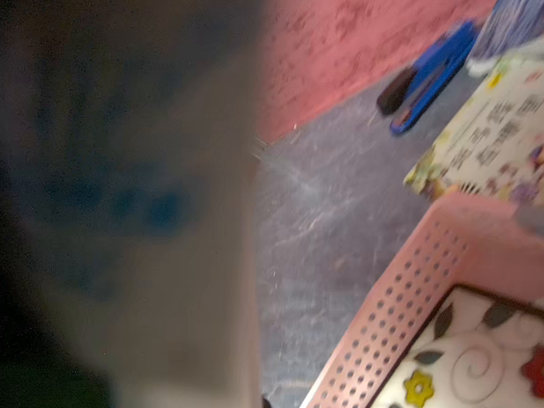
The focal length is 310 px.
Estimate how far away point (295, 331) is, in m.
0.49
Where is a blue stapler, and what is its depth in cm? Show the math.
Pixel: (417, 84)
Endpoints: (415, 61), (443, 86)
Span in pixels = √((443 - 415)² + (86 - 61)²) = 38 px
Physical span ≈ 5.6 cm
Depth = focal length · physical span / span in pixels = 310 · 5.6 / 38 = 45.7 cm
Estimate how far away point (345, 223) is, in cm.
50.2
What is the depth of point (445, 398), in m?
0.26
